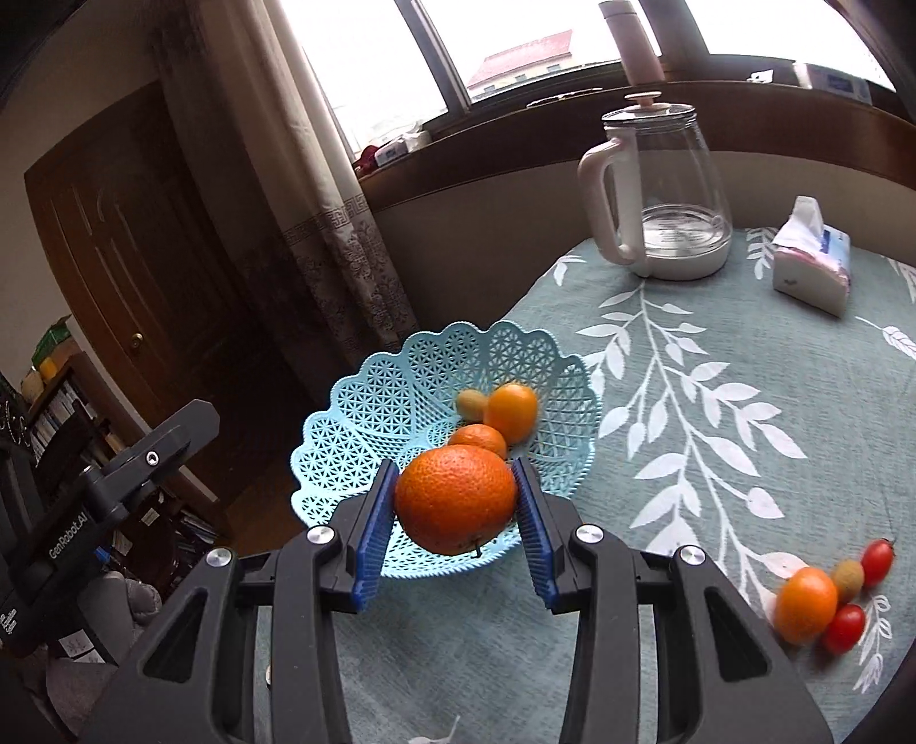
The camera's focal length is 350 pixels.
width of the large round orange at (453, 494) (mm) = 38
the pale blue lattice plastic basket z distance from camera (mm) = 313
camera range to the large round orange at (453, 494) (mm) = 97
